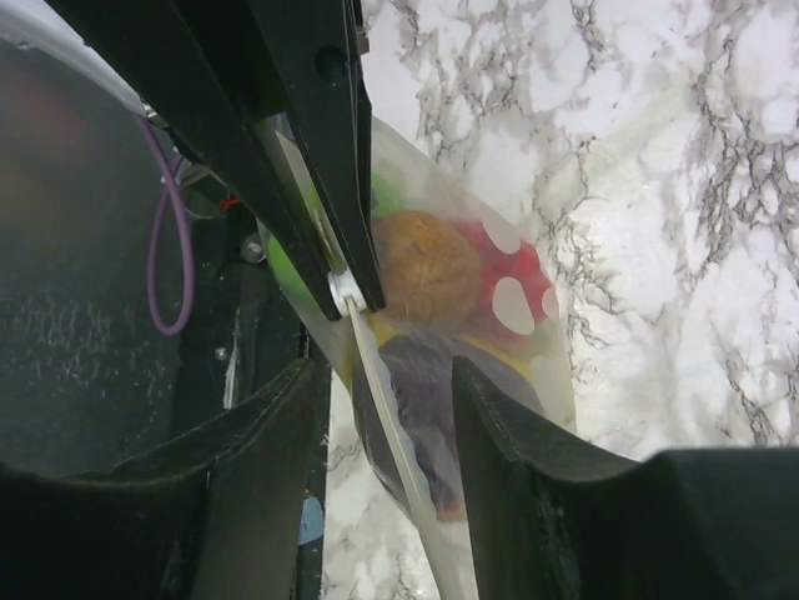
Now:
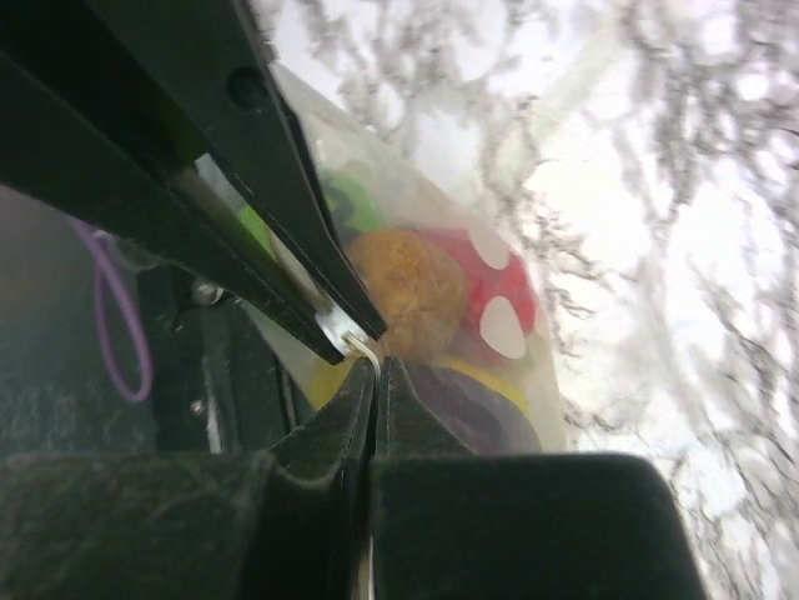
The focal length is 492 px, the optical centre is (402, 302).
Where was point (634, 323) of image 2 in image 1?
[645, 362]
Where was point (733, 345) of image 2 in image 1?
[735, 403]
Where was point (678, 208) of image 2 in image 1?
[708, 265]
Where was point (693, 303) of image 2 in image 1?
[704, 356]
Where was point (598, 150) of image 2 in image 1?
[644, 198]
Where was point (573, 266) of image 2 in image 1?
[598, 299]
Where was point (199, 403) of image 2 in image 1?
[222, 350]
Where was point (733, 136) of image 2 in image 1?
[774, 211]
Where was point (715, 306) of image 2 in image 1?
[725, 364]
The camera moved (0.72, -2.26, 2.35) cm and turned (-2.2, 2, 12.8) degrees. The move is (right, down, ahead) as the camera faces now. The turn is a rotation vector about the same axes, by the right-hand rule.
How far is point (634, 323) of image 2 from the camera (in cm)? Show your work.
Match in image 1: (645, 362)
Lens distortion: small
Without the rotation = (645, 362) rotated by (2.2, -2, -12.8) degrees = (629, 290)
Parallax in y = 290 − 323 = -33 px
Pixels from centre = 290 − 302 = -12 px
Depth = (focal length × move down − pixels from centre × move ahead) ÷ parallax = (492 × (-2.26) − (-12) × 2.35) ÷ (-33) = (-1111.92 − (-28.2)) ÷ (-33) = -1083.72 ÷ (-33) = 32.8 cm
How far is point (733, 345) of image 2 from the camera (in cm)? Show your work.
Match in image 1: (735, 403)
Lens distortion: small
Without the rotation = (735, 403) rotated by (2.2, -2, -12.8) degrees = (721, 309)
Parallax in y = 309 − 345 = -36 px
Pixels from centre = 309 − 302 = 7 px
Depth = (focal length × move down − pixels from centre × move ahead) ÷ parallax = (492 × (-2.26) − 7 × 2.35) ÷ (-36) = (-1111.92 − 16.45) ÷ (-36) = -1128.37 ÷ (-36) = 31.3 cm
